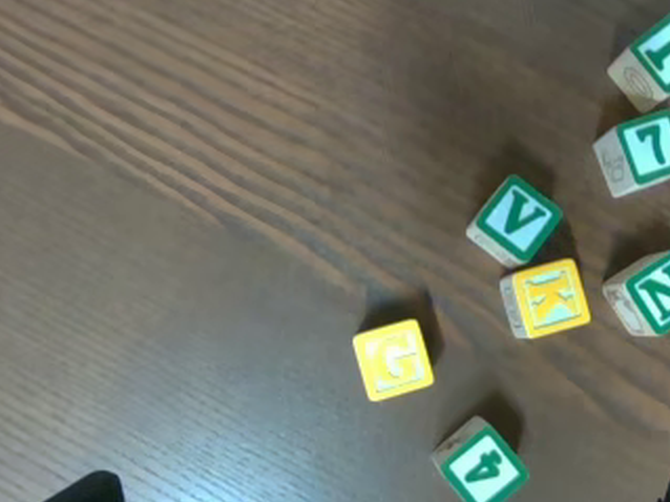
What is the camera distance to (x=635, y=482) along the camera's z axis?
0.318 meters

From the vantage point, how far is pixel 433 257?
0.335 meters

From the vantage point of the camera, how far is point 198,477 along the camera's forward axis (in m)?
0.327

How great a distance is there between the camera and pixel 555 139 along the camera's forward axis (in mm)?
339

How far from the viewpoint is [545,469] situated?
32.0 cm

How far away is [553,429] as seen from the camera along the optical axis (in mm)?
323

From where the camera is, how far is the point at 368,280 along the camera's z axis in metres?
0.335

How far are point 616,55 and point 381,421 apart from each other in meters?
0.220

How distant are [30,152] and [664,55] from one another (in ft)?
1.016

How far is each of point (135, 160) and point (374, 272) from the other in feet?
0.428

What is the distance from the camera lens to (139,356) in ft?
1.100

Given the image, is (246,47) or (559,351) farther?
(246,47)

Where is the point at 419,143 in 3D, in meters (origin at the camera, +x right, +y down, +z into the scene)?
(0.043, -0.053, 0.342)

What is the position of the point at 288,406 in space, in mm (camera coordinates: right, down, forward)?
(-22, 75, 329)

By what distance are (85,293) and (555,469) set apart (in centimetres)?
24.4

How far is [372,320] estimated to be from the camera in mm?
333

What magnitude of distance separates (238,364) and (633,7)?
0.271 m

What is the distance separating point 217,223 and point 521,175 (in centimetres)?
15.3

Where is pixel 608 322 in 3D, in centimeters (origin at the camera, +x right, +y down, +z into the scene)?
(13.5, 3.5, 32.7)

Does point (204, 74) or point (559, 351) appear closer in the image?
point (559, 351)
